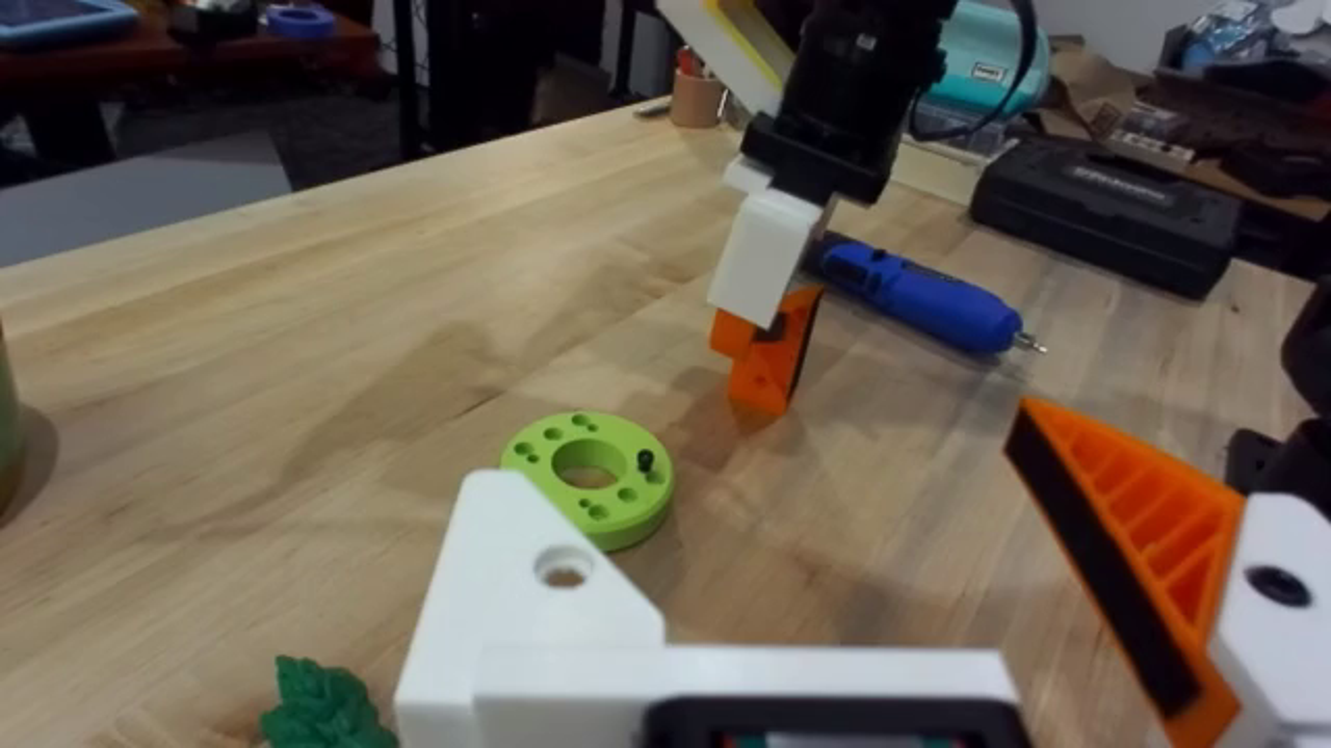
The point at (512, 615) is 21 cm above the table.
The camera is 28 cm above the table.
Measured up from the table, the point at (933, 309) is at 3 cm.
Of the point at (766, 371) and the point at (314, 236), the point at (766, 371) is higher.
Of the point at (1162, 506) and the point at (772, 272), the point at (772, 272) is lower.
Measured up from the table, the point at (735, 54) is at 21 cm.
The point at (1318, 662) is 22 cm above the table.
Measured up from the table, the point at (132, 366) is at 0 cm.
